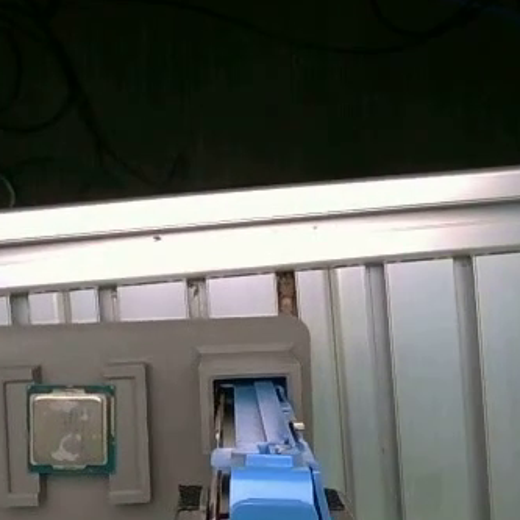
Edge to edge, how wide is the processor chip? In mm, please. Tell me briefly. I'd say 37 mm.
Camera-wise, the processor chip or the disk, which is closer? Tell me briefly. The disk is closer to the camera.
How far from the camera would you say the grey fixture tray is? In mm, please. Tell me briefly. That's 272 mm.
